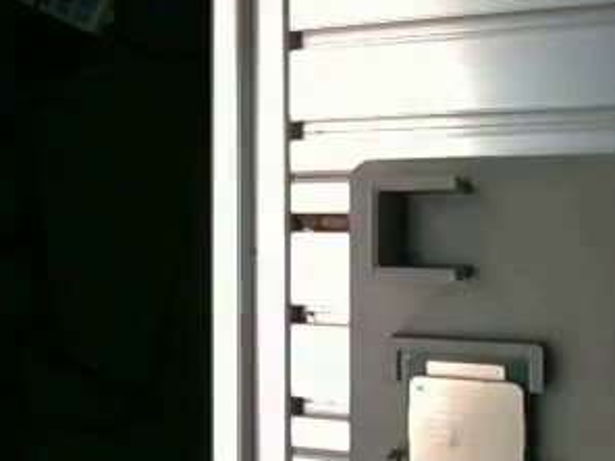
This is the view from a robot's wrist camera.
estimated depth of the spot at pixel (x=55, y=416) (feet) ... 4
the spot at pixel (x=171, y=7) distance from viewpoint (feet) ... 4
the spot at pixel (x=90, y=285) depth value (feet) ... 4
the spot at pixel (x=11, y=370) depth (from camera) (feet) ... 5
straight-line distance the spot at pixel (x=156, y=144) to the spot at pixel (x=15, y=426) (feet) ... 2
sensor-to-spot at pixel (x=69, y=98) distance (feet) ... 4
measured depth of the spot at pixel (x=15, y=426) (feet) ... 5
